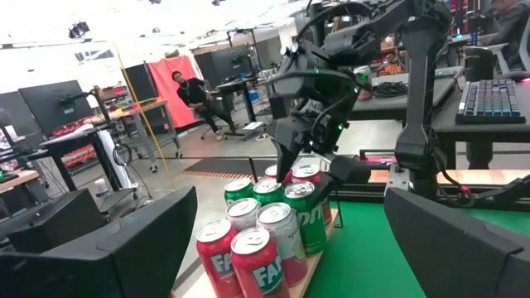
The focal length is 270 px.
1. From the camera's view, would pushing the green can located at (299, 194) on its left side make it slide toward the red can located at (216, 234)?
No
2. If a scanner read the photo column by column starting from the left, which would it reach first: the green can located at (299, 194) or the red can located at (216, 234)?
The red can
